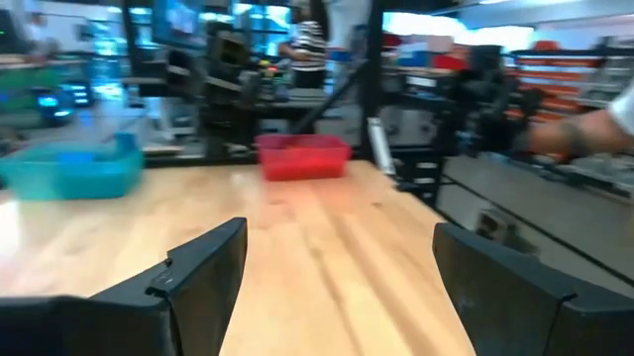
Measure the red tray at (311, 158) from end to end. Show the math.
True size ≈ 18.8 cm
Endpoints: (259, 157), (349, 157)
Size in the image = 349 - 259 = 90 px
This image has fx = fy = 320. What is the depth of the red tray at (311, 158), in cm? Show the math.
Depth = focal length × true size / size in the image = 320 × 18.8 / 90 = 66.8 cm
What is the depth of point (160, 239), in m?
0.436
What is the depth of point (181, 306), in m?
0.062
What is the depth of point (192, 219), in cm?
49.3
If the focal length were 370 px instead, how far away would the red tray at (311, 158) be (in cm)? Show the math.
Depth = focal length × true size / size in the image = 370 × 18.8 / 90 = 77.3 cm
